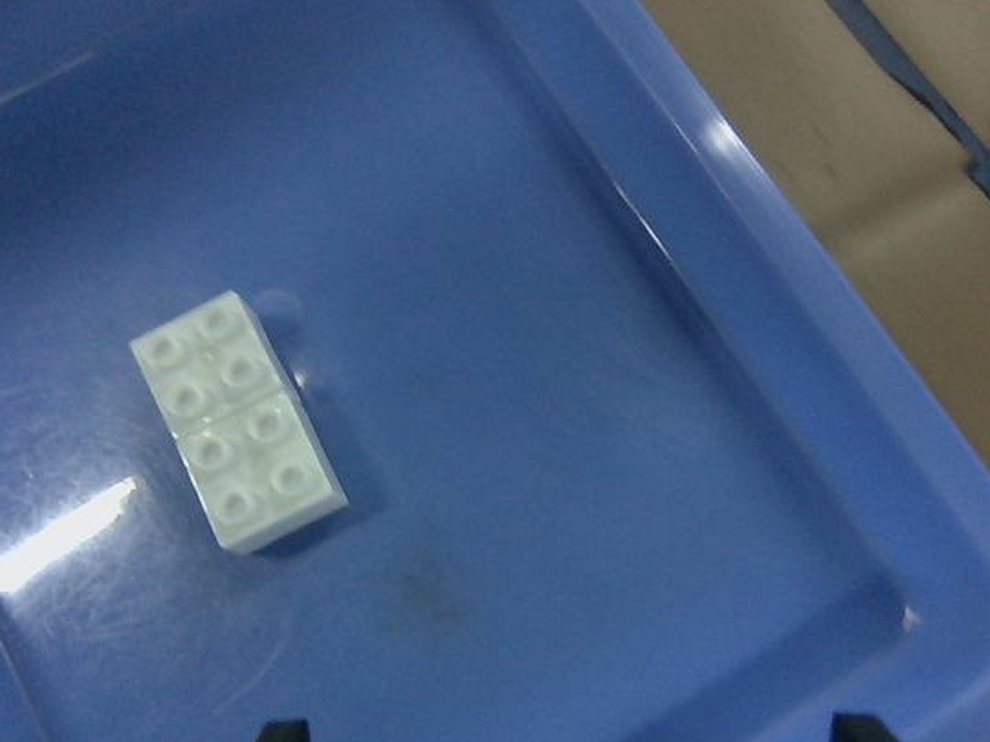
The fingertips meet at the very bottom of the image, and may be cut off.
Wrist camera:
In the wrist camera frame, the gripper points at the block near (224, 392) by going up.
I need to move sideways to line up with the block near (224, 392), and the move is 3 in left.
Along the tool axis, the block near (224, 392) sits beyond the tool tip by 3 in.
